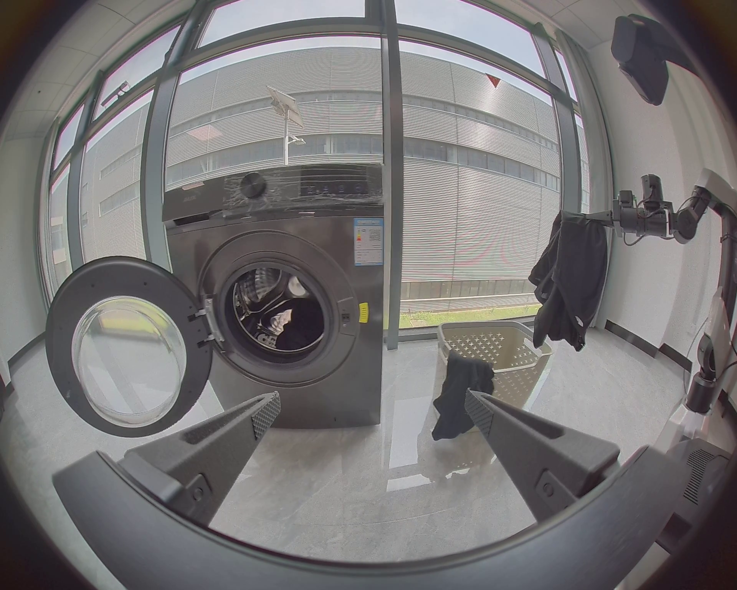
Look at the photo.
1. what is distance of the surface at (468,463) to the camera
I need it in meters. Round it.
0.49
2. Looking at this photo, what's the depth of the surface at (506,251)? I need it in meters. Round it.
1.15
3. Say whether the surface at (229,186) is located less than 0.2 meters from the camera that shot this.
no
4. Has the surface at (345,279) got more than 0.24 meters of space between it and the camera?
yes
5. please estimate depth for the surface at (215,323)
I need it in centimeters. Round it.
48
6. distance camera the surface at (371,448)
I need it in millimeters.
578
